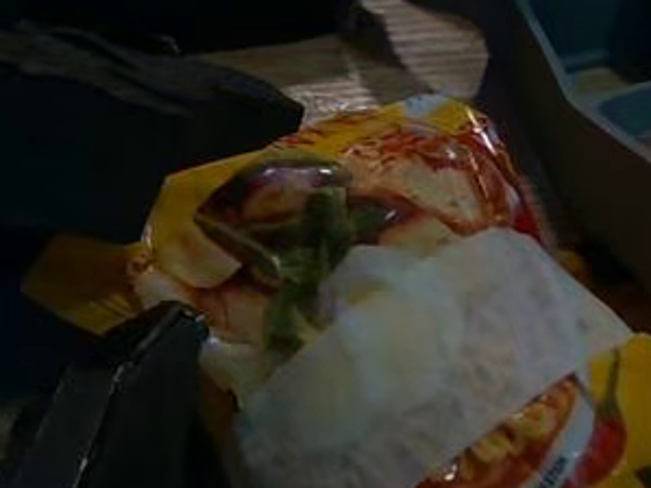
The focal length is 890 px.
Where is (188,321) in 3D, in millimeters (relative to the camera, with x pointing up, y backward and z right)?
(-8, -101, -15)

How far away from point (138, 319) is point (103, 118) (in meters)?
0.037

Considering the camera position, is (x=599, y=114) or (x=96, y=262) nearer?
(x=96, y=262)

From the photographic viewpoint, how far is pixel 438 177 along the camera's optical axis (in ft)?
0.439

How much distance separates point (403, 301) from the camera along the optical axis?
12.3cm

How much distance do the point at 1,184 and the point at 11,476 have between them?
0.056m

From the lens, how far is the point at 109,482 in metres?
0.077

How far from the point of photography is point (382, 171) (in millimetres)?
134

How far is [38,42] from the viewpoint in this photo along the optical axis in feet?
0.459

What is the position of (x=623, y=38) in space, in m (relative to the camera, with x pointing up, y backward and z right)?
(0.048, -0.201, 0.070)

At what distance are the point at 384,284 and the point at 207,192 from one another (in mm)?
33

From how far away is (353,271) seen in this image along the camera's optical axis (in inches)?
4.97

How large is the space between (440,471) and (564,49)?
0.122 meters

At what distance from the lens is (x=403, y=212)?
13.0cm

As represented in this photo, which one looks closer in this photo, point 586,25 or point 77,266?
point 77,266

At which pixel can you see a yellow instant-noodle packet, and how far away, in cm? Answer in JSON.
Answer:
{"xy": [434, 425], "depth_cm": 11.6}

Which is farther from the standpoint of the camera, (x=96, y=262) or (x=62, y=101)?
(x=96, y=262)

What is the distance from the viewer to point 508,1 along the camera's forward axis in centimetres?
18.9
